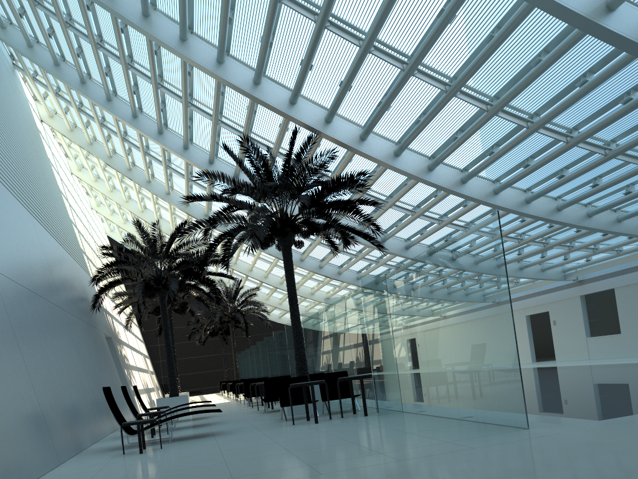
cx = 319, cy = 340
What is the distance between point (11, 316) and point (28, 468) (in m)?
2.86

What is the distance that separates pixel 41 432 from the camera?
8.19 meters

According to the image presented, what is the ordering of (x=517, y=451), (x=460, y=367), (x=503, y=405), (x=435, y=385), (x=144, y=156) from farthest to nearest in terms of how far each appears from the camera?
(x=144, y=156) > (x=435, y=385) > (x=460, y=367) > (x=503, y=405) > (x=517, y=451)

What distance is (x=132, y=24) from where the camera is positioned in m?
12.5

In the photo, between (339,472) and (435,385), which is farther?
(435,385)

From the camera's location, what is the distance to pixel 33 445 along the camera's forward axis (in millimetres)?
7646

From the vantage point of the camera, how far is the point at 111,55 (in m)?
15.4

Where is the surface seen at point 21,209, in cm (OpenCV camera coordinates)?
(-686, -301, 1252)

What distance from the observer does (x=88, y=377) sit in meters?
13.6

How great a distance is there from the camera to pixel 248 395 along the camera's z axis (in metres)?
18.9

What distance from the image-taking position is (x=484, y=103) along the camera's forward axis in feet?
36.3

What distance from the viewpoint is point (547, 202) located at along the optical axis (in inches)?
576

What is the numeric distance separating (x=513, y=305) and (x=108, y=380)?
19094mm

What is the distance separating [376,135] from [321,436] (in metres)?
8.89

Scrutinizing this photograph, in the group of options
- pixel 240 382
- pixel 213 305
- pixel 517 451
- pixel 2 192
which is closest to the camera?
pixel 517 451

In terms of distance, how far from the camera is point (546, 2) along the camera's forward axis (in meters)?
7.80

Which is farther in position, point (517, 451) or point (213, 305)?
point (213, 305)

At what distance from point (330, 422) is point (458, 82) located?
6936 millimetres

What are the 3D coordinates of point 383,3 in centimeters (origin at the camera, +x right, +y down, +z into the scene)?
(110, -576, 929)

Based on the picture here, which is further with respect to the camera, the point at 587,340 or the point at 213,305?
the point at 213,305

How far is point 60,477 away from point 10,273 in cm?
435

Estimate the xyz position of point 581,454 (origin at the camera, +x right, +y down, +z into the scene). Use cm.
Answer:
(228, 99, 471)

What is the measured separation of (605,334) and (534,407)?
705 inches
